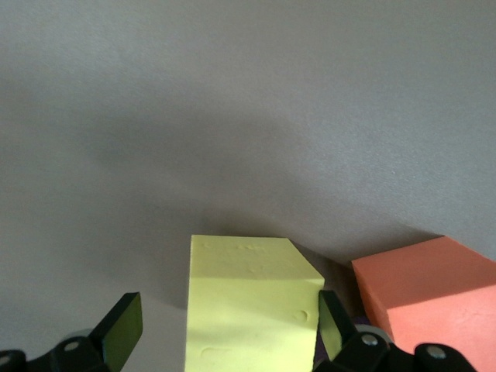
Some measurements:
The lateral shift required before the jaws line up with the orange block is four inches to the right.
